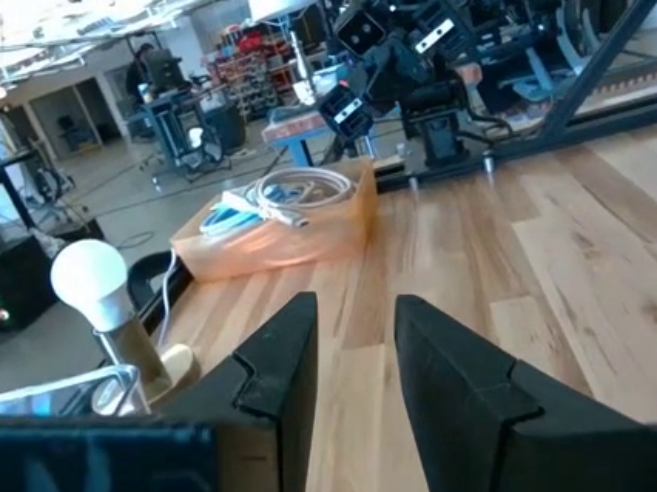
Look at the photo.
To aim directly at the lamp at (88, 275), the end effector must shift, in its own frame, down.
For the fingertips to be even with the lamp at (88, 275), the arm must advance 27.6 cm.
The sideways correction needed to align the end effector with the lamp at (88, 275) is 19.8 cm to the left.
